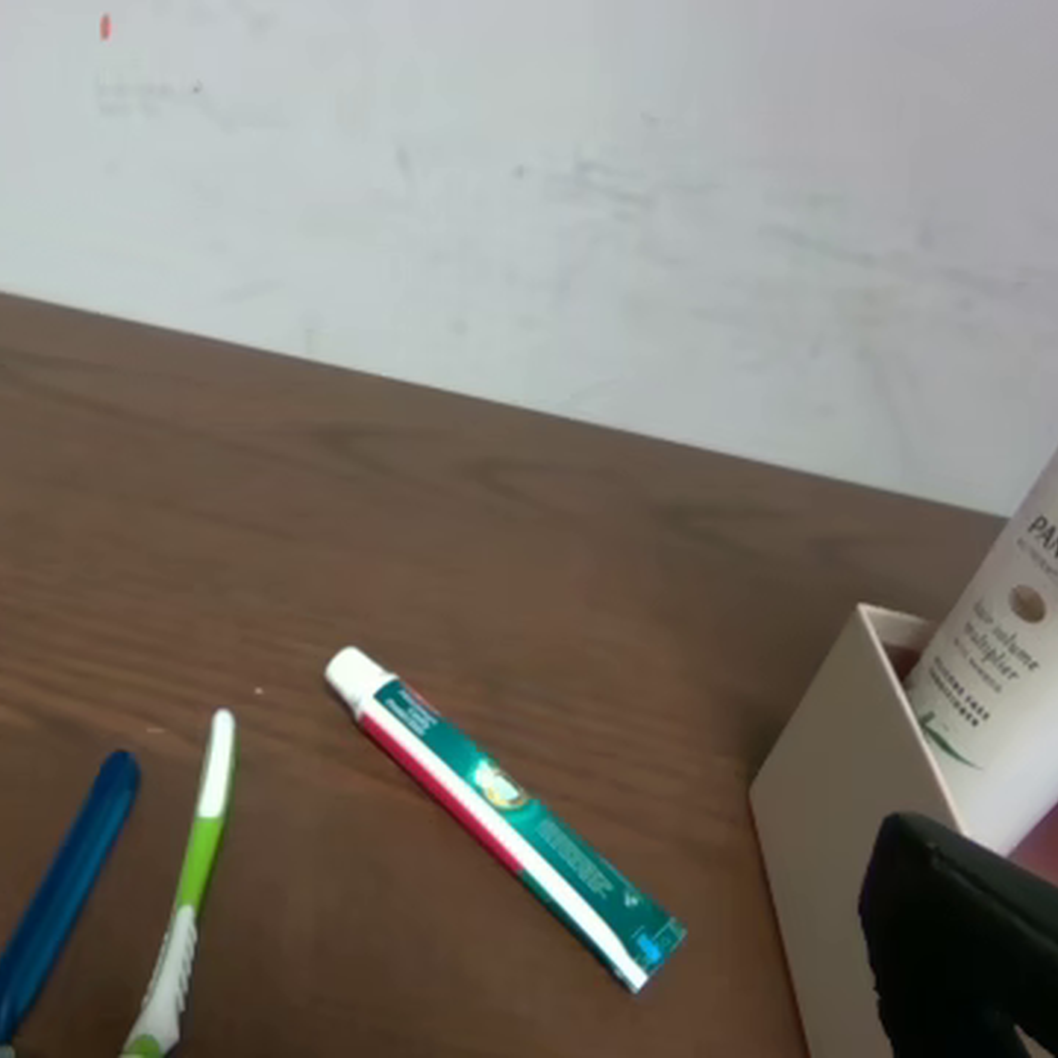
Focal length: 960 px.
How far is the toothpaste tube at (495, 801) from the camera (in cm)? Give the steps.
Actual size ≈ 14.4 cm
Edges: (341, 651), (659, 960)
Apparent size = √((659 − 341)² + (960 − 651)²) = 443 px
Depth = focal length × actual size ÷ apparent size = 960 × 14.4 ÷ 443 = 31.2 cm
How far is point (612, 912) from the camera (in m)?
0.29
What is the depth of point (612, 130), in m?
0.52
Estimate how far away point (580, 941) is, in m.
0.28
